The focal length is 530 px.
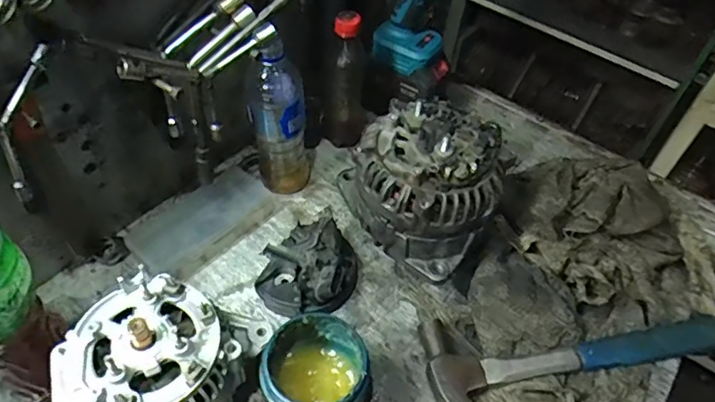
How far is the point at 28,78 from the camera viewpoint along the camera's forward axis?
0.41m

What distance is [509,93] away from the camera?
74.04 inches

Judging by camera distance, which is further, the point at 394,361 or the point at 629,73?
the point at 629,73

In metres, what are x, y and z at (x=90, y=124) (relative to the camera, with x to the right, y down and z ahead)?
(-0.258, -0.074, 0.513)

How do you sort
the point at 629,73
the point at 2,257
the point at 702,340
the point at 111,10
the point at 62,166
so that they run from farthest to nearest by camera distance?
the point at 629,73, the point at 702,340, the point at 62,166, the point at 111,10, the point at 2,257

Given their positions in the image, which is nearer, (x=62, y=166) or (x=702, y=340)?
(x=62, y=166)

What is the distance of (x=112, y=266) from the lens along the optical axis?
0.60m

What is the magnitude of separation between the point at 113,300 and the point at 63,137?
176 mm

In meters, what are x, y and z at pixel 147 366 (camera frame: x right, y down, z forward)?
(-0.154, 0.121, 0.389)

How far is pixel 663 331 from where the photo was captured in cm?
58.0

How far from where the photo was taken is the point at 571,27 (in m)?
1.65

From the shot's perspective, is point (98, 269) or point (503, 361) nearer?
point (503, 361)

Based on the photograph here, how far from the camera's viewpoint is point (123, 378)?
38.1 cm

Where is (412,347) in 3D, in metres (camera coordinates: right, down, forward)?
(0.059, 0.157, 0.568)

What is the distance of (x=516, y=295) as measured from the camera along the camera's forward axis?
23.23 inches

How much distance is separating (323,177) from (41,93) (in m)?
0.36

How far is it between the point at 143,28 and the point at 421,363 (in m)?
0.43

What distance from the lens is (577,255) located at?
58.9 cm

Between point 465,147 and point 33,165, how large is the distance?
0.40m

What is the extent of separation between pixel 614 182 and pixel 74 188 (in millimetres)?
613

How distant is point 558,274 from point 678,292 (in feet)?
0.55

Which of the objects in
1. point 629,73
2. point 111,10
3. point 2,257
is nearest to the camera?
point 2,257

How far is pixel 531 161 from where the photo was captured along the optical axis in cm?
79.5
